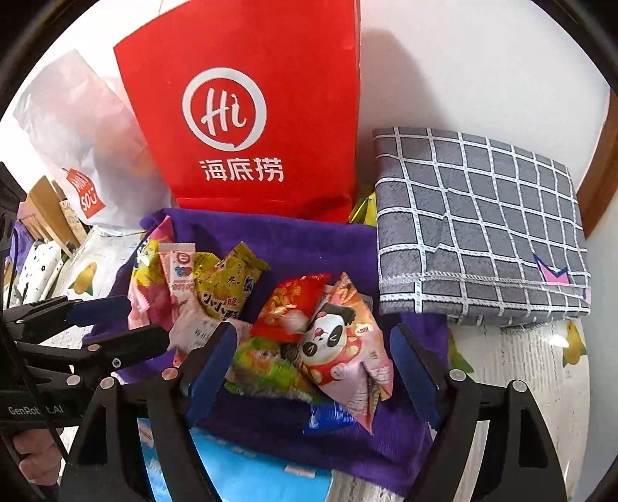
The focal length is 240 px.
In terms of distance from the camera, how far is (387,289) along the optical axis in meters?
0.181

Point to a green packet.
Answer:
[267, 367]

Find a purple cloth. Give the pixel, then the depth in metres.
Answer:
(294, 239), 0.244 metres

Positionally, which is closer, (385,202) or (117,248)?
(385,202)

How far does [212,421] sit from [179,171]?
0.818 ft

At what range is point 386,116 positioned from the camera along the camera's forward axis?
0.251m

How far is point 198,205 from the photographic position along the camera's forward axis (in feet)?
0.858

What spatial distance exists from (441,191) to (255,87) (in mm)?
201

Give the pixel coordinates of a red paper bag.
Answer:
(251, 116)

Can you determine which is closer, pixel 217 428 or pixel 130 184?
pixel 217 428

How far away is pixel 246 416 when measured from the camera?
0.157 meters

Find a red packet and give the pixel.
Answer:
(290, 305)

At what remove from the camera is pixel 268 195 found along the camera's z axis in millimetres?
232

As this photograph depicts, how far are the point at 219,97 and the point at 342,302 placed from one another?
187 mm

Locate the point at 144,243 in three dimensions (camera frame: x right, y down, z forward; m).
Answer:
(-0.168, -0.020, 0.192)

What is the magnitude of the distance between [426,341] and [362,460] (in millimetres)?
100

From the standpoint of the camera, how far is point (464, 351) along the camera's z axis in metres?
0.178

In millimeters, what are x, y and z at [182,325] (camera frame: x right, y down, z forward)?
(-105, 50, 164)

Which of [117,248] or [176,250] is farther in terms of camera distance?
[117,248]

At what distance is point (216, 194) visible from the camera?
245mm

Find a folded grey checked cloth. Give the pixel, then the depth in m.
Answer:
(483, 232), 0.191 m

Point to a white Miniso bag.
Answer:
(85, 155)

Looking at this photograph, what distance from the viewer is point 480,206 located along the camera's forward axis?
0.677 ft
